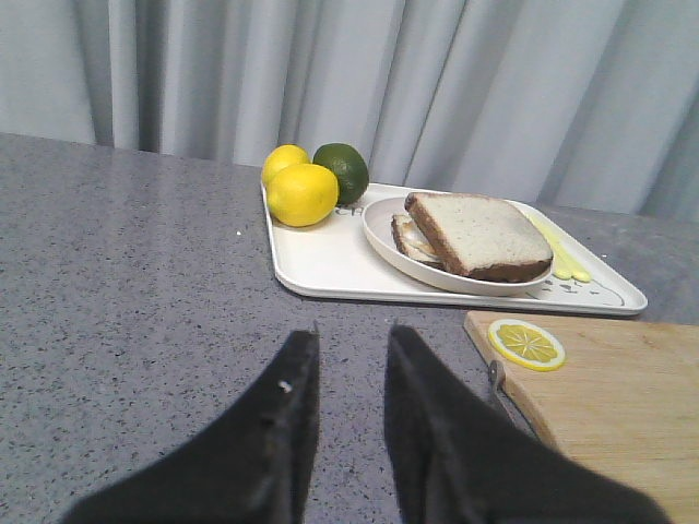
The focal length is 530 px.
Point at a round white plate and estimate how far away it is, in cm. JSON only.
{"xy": [377, 215], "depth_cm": 61.2}
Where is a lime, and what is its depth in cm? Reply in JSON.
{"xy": [341, 158], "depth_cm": 60.8}
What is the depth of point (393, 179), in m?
0.764
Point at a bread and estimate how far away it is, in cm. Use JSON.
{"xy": [482, 237], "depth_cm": 51.5}
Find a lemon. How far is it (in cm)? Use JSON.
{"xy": [301, 193], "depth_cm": 52.9}
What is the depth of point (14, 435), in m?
0.274
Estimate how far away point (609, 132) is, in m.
0.811
